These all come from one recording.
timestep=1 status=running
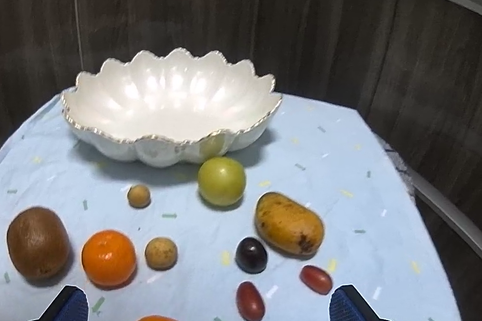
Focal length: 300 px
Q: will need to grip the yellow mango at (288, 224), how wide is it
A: about 4.6 centimetres
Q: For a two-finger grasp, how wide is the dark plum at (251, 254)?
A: about 2.6 centimetres
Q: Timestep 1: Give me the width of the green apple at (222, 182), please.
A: about 4.7 centimetres
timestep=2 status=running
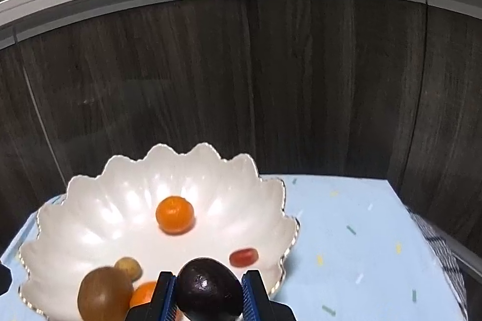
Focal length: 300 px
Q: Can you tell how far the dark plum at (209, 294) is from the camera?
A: about 10.7 centimetres
